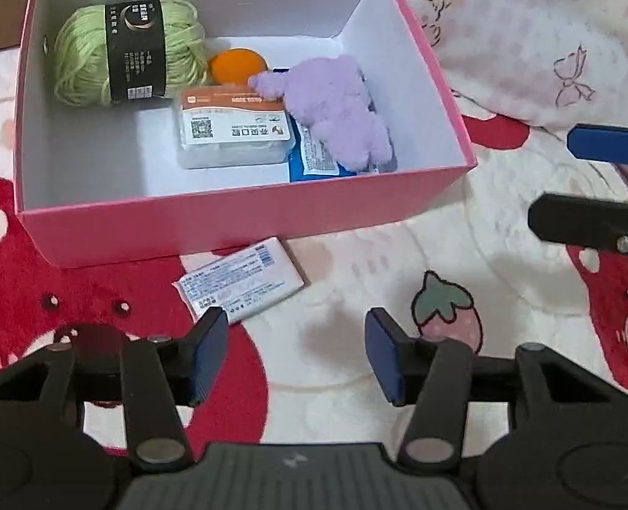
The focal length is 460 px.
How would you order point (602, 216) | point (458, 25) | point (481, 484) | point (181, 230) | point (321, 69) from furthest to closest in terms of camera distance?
point (458, 25) > point (321, 69) > point (181, 230) > point (602, 216) > point (481, 484)

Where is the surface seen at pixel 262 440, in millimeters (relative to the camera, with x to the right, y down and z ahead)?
(-34, 128, 296)

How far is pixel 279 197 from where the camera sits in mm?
256

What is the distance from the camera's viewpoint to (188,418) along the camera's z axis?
0.29 meters

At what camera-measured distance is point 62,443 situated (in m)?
0.06

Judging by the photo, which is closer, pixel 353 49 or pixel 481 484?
pixel 481 484

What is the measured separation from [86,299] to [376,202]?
0.691ft

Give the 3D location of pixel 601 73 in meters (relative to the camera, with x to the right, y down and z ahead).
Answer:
(0.335, -0.198, 0.423)

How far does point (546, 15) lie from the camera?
38.9 cm

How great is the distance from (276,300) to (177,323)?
0.235ft

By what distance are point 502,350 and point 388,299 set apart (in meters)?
0.12

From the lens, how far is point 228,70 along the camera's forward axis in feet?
1.10

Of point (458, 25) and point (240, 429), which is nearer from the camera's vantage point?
point (240, 429)

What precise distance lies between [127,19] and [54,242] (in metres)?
0.17

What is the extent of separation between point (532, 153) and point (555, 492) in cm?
49.9

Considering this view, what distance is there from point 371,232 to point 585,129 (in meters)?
0.21

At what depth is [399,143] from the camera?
374 millimetres

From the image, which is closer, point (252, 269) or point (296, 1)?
point (252, 269)

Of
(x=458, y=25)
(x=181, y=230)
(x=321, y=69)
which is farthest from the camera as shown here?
(x=458, y=25)

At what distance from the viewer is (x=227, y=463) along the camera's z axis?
0.199ft

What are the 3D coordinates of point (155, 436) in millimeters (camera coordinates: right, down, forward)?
(-24, 29, 64)

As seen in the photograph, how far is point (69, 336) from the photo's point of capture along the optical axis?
0.891 ft

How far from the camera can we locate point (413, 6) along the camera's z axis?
0.38m
